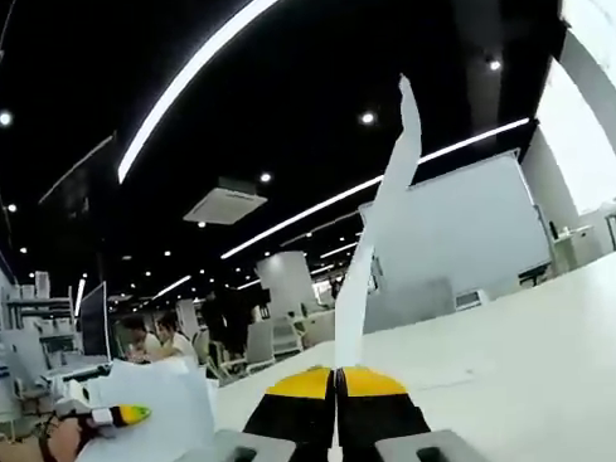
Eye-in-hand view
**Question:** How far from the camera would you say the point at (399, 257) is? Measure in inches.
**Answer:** 49.4 in

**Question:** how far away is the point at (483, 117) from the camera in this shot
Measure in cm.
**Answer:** 312.6 cm

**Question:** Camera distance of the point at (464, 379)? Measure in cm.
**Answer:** 31.8 cm

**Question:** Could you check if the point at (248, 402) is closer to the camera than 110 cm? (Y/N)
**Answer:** Y

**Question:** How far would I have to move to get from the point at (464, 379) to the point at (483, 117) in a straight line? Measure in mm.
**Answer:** 4181 mm

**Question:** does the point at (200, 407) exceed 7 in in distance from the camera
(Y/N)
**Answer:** Y

